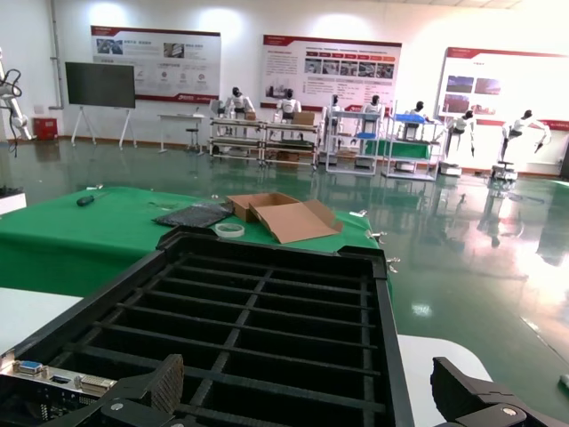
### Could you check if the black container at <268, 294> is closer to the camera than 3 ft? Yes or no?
Yes

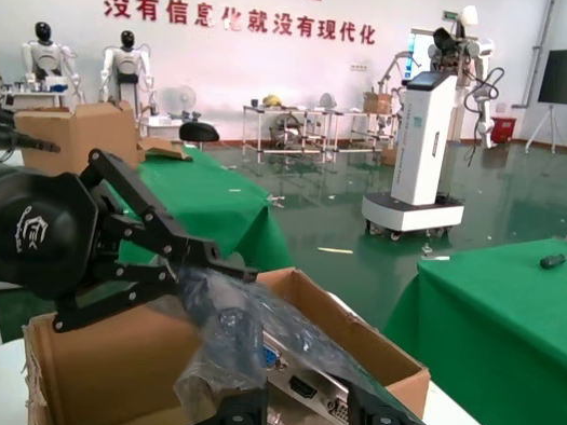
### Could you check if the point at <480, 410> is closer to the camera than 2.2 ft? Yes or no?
No

